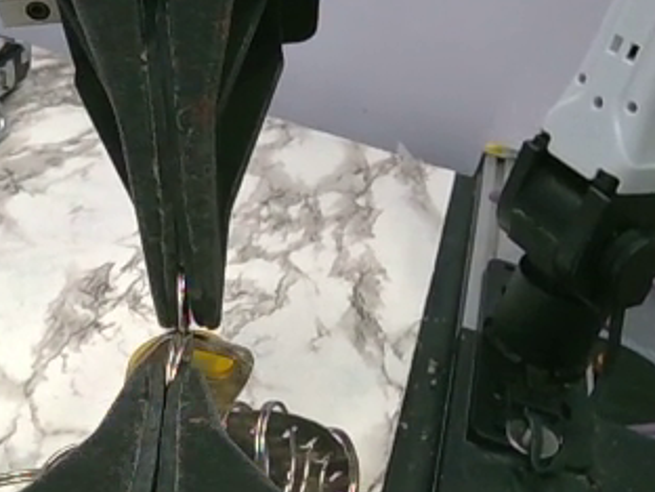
Prompt: Is the point at (200, 17) more in the foreground than the point at (420, 192)? True or false?
Response: true

Prompt: how far between the point at (649, 373) and the point at (500, 173)
I need it in centimetres. Roughly is fine. Say it as you would aloud.
Response: twenty-seven centimetres

Prompt: How far is the point at (412, 480) from me, looking through this camera, in centimetres? Roughly is fine. Say it as you would aloud.
Response: forty-five centimetres

Prompt: Need depth of the point at (500, 173) from the camera. I need it in centimetres. Roughly is fine. Say it as you would aloud.
Response: eighty centimetres

Prompt: Does the point at (64, 482) or the point at (34, 200) sit farther from the camera?
Response: the point at (34, 200)

